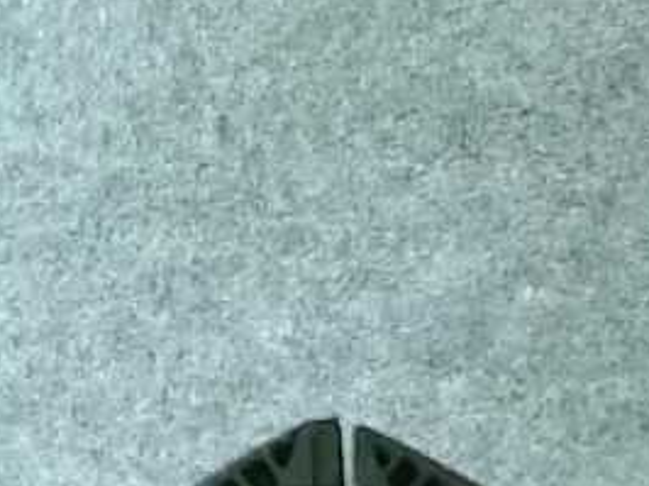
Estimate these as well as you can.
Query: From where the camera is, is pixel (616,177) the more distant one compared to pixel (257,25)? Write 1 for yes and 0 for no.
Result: 0
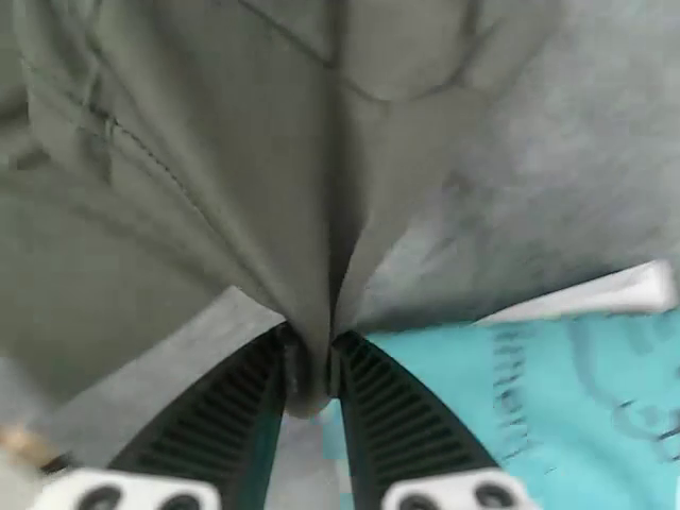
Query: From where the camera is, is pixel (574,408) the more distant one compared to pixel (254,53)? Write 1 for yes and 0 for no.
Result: 1
